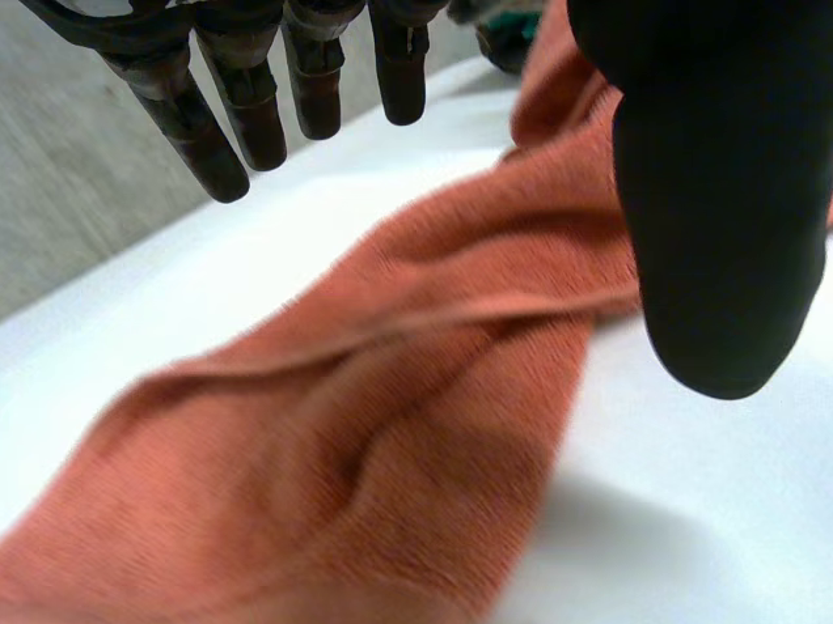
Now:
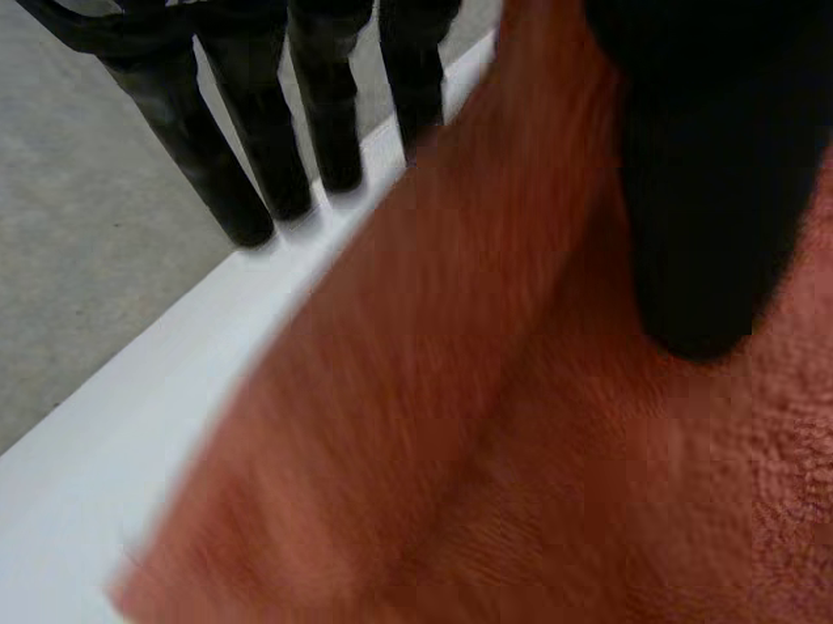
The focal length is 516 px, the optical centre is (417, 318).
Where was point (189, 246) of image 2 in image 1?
[55, 259]
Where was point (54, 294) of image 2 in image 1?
out of view
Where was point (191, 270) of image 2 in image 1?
[54, 281]
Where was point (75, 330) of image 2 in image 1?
out of view
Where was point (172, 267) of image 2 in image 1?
[33, 276]
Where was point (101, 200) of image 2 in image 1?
out of view
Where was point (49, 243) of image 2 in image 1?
out of view
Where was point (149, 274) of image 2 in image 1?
[8, 279]
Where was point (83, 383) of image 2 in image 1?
out of view
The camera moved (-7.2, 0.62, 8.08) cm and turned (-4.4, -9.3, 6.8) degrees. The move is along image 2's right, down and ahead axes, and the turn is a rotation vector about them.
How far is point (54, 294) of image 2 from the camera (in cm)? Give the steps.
In image 1: out of view, so can't triangulate
Depth ≈ 44.1 cm
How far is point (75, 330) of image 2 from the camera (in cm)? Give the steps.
In image 1: out of view, so can't triangulate
Depth ≈ 45.6 cm
